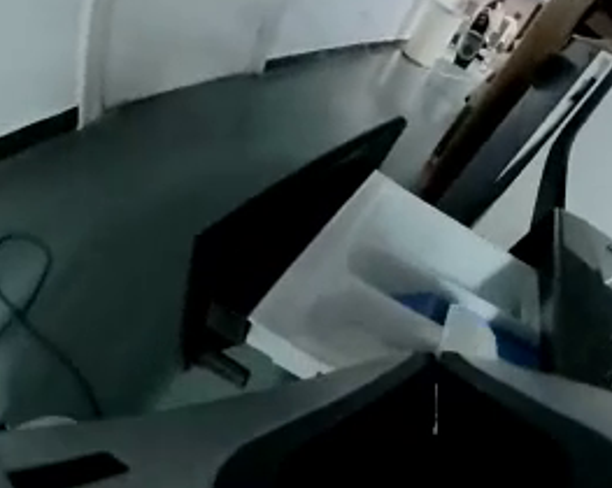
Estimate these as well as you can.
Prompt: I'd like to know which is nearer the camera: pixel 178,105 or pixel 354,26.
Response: pixel 178,105

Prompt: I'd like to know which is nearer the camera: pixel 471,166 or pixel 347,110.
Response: pixel 471,166

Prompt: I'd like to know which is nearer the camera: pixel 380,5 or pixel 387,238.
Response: pixel 387,238

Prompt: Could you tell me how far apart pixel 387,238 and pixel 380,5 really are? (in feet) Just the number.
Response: 10.1

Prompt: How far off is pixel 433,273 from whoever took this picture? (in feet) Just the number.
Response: 0.7

